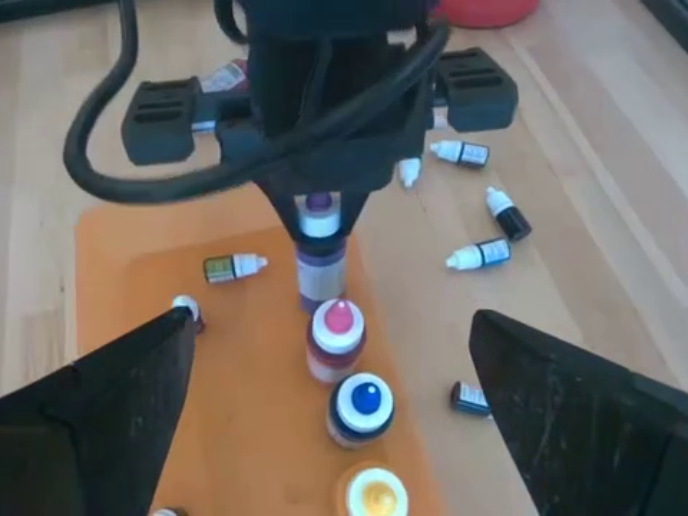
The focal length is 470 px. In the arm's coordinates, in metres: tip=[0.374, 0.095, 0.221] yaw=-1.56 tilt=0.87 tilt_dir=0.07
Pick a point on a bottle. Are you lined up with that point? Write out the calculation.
Bottle: pixel (486, 252)
Where the gripper would land, going straight down: (328, 454)
Offset right in the picture ~ 0.125 m
Offset up in the picture ~ 0.139 m
Picture right, in the arm's axes = (cos(yaw), sin(yaw)) = (cos(-1.56), sin(-1.56)) = (0.011, -1.000)
Picture up, in the arm's axes = (-sin(yaw), cos(yaw)) = (1.000, 0.011)
Move = offset right * picture right + offset up * picture up = 0.125 * (0.011, -1.000) + 0.139 * (1.000, 0.011) = (0.140, -0.123) m
Goal = tip + move = (0.374, 0.095) + (0.140, -0.123) = (0.514, -0.028) m
Length of the move = sqrt(0.140**2 + (-0.123)**2) = 0.186 m
Lined up (within 0.02 m)? 0.186 >= 0.02, so no
